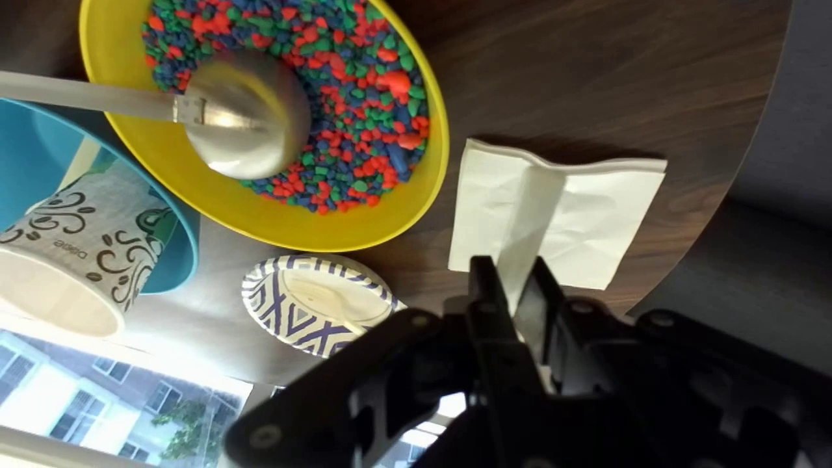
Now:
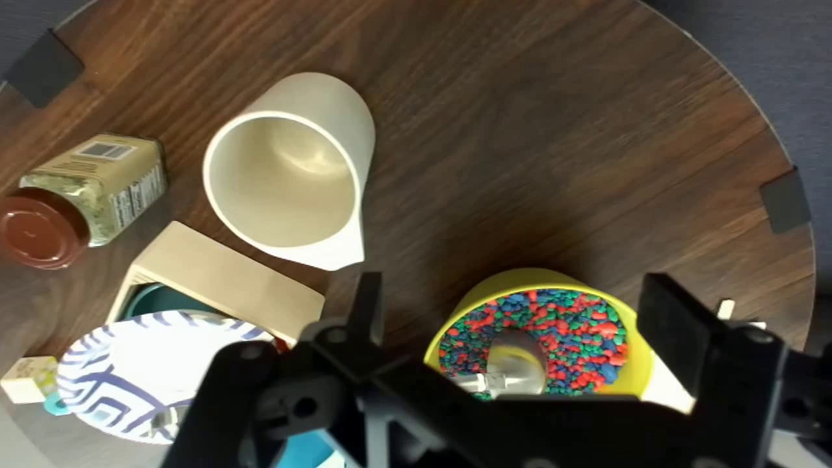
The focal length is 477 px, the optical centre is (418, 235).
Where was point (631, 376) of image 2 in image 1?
[426, 173]
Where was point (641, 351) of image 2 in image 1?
[438, 132]
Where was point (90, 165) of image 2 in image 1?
out of view
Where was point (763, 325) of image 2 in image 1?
[661, 165]
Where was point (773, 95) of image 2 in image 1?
out of view
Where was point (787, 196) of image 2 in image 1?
out of view
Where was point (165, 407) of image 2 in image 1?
out of view
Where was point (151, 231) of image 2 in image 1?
out of view
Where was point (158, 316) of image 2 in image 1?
out of view
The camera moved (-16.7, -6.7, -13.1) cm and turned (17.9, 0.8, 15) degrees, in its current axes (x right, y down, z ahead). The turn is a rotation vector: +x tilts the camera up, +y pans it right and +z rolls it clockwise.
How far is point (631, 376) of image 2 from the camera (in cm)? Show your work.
Same point in image 1: (426, 173)
Lens distortion: small
Without the rotation = (426, 173) rotated by (-17.9, -0.8, -15) degrees = (423, 323)
Shift in x = 423 − 631 = -208 px
Pixels from centre = 423 − 418 = 5 px
Depth = (focal length × move right − pixels from centre × move ahead) ÷ shift = (477 × (-16.7) − 5 × (-13.1)) ÷ (-208) = (-7965.9 − (-65.5)) ÷ (-208) = -7900.4 ÷ (-208) = 38.0 cm
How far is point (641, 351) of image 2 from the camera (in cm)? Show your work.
Same point in image 1: (438, 132)
Lens distortion: small
Without the rotation = (438, 132) rotated by (-17.9, -0.8, -15) degrees = (424, 280)
Shift in x = 424 − 641 = -217 px
Pixels from centre = 424 − 418 = 6 px
Depth = (focal length × move right − pixels from centre × move ahead) ÷ shift = (477 × (-16.7) − 6 × (-13.1)) ÷ (-217) = (-7965.9 − (-78.6)) ÷ (-217) = -7887.3 ÷ (-217) = 36.3 cm
